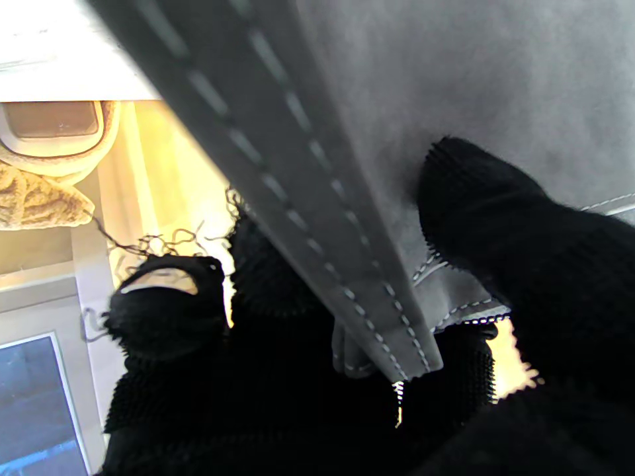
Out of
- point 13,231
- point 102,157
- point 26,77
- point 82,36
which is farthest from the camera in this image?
point 102,157

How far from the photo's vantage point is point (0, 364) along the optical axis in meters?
0.394

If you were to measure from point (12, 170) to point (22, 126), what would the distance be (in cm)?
5.1

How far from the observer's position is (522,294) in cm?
6.3

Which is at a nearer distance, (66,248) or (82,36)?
(82,36)

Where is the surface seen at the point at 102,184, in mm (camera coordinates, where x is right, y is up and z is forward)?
(-254, 64, 443)

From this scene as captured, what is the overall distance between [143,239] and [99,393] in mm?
186

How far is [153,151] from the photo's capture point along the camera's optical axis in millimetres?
472

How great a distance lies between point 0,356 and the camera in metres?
0.394

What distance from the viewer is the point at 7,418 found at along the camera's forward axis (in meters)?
0.398

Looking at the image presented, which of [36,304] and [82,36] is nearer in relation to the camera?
[82,36]

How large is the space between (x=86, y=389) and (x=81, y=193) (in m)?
0.227

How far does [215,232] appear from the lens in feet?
1.627

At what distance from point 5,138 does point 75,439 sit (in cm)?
34.5

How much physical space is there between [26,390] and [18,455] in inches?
2.75

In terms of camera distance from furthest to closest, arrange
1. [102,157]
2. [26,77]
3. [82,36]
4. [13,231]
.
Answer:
[102,157]
[13,231]
[26,77]
[82,36]

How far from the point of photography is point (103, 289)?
436 millimetres

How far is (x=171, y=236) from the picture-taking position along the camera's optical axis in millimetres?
471

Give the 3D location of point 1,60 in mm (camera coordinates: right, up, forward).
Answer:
(-251, 141, 297)

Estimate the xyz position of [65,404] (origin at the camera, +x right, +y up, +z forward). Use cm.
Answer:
(-28.4, -18.8, 42.1)

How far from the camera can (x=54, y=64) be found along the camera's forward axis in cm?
31.9

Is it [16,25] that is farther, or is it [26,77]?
[26,77]

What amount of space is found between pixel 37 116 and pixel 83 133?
4.5 cm
